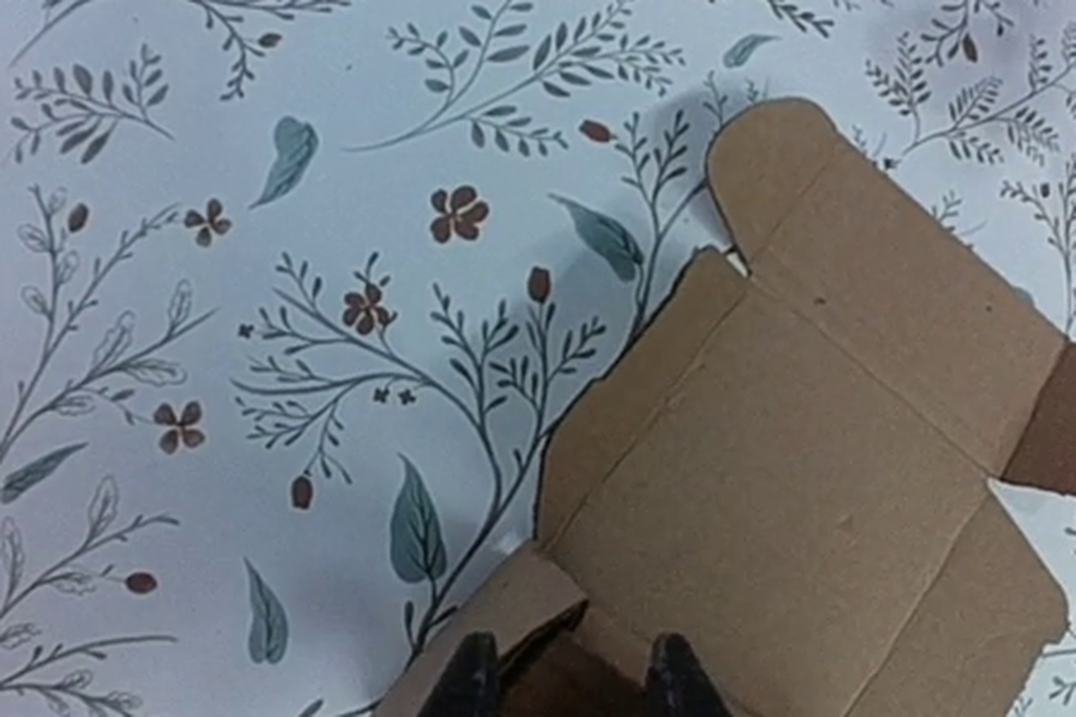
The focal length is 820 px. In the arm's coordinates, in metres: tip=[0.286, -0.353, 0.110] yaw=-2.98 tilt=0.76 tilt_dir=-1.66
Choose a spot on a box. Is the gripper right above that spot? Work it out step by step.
Box: pixel (769, 484)
Going straight down, the gripper lands at: (478, 585)
Gap right in the image ≈ 0.080 m
Gap up in the image ≈ 0.024 m
Image right, in the arm's axes = (cos(yaw), sin(yaw)) = (cos(-2.98), sin(-2.98)) = (-0.987, -0.161)
Image up, in the arm's axes = (-sin(yaw), cos(yaw)) = (0.161, -0.987)
Move = gap right × image right + gap up × image up = 0.080 × (-0.987, -0.161) + 0.024 × (0.161, -0.987) = (-0.075, -0.037) m
Target = tip + move = (0.286, -0.353) + (-0.075, -0.037) = (0.211, -0.390) m
Length of the move = √((-0.075)² + (-0.037)²) = 0.084 m
Lined up (within 0.02 m)? 0.084 ≥ 0.02, so no
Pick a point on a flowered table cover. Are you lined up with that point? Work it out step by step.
Flowered table cover: pixel (287, 44)
Going straight down, the gripper lands at: (478, 585)
Gap right in the image ≈ -0.060 m
Gap up in the image ≈ 0.147 m
Image right, in the arm's axes = (cos(yaw), sin(yaw)) = (cos(-2.98), sin(-2.98)) = (-0.987, -0.161)
Image up, in the arm's axes = (-sin(yaw), cos(yaw)) = (0.161, -0.987)
Move = gap right × image right + gap up × image up = -0.060 × (-0.987, -0.161) + 0.147 × (0.161, -0.987) = (0.083, -0.135) m
Target = tip + move = (0.286, -0.353) + (0.083, -0.135) = (0.369, -0.488) m
Length of the move = √(0.083² + (-0.135)²) = 0.158 m
Lined up (within 0.02 m)? 0.158 ≥ 0.02, so no
